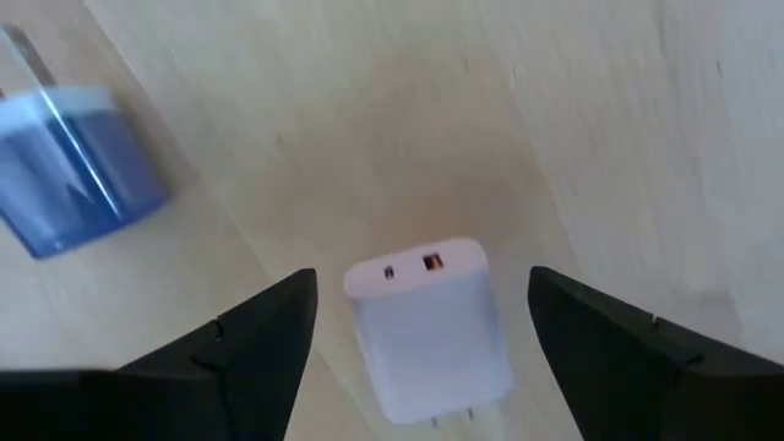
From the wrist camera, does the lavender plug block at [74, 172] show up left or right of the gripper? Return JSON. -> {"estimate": "left"}
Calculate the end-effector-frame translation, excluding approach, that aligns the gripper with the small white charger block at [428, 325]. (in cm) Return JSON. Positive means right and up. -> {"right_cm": 0.0, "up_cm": -0.9}
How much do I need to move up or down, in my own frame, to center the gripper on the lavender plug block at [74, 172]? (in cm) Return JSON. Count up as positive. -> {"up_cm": 3.4}
